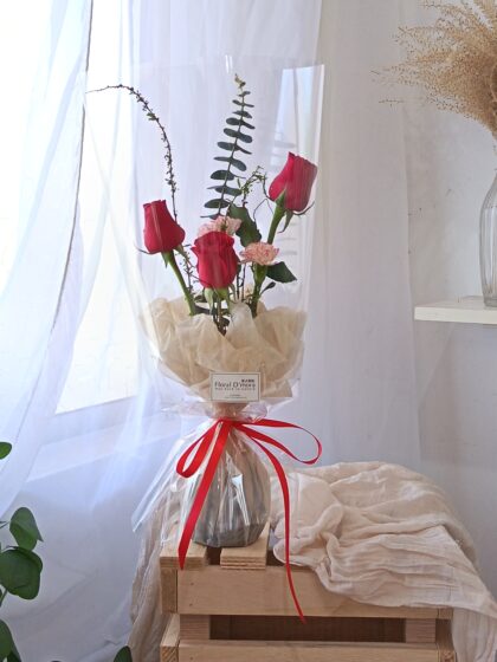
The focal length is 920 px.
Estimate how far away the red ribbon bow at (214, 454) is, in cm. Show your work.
Edges: (301, 426), (301, 619)
Actual span ≈ 19.5 cm
Span in pixels = 619 - 426 = 193 px
Depth = focal length · actual span / span in pixels = 920 · 19.5 / 193 = 93.0 cm
